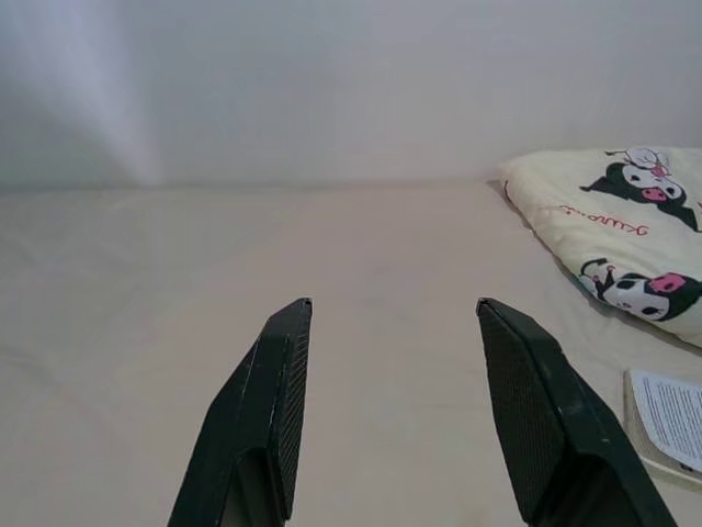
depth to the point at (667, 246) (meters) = 0.682
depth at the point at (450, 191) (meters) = 0.929
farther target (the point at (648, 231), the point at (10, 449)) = point at (648, 231)
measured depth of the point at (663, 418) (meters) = 0.470
